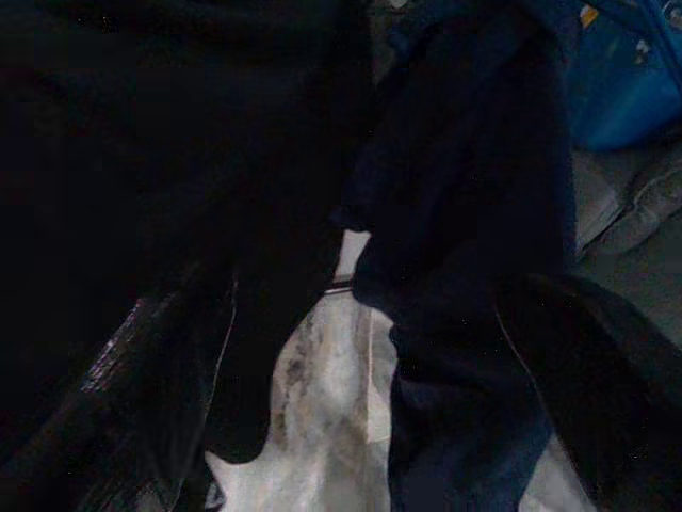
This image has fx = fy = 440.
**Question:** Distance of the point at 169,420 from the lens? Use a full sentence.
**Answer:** The distance between the lens and the point at 169,420 is 0.068 m.

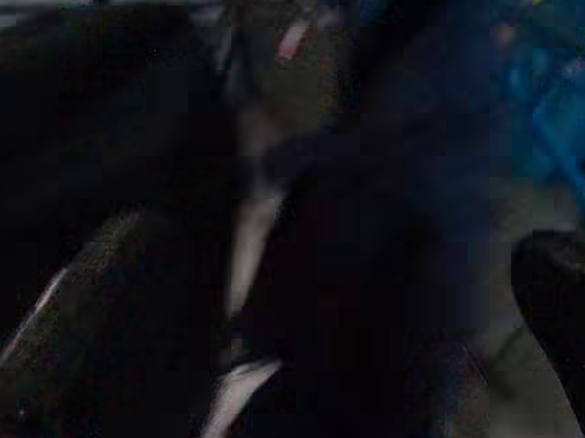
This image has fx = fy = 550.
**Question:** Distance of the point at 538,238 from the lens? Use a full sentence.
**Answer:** The distance between the lens and the point at 538,238 is 0.093 m.

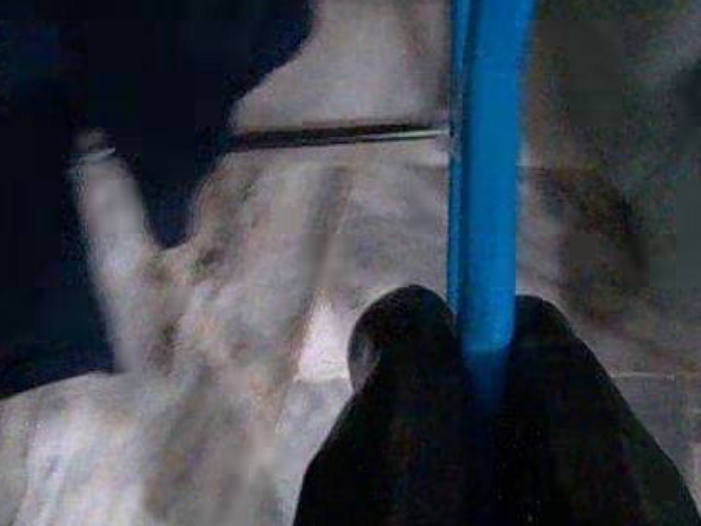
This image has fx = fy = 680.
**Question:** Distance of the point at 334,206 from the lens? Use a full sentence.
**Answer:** The distance between the lens and the point at 334,206 is 0.814 m.

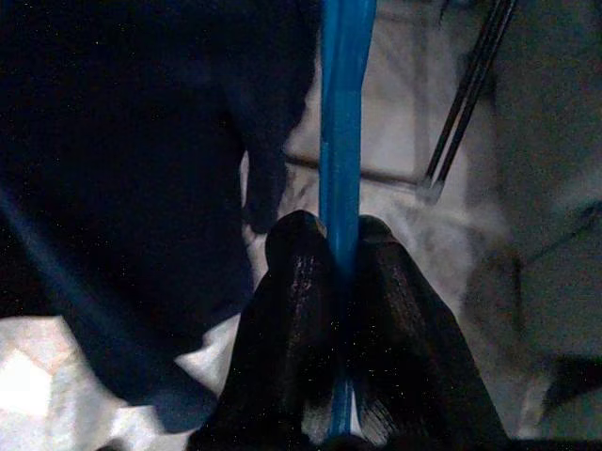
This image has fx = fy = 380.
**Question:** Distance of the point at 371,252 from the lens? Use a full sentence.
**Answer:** The distance between the lens and the point at 371,252 is 0.073 m.

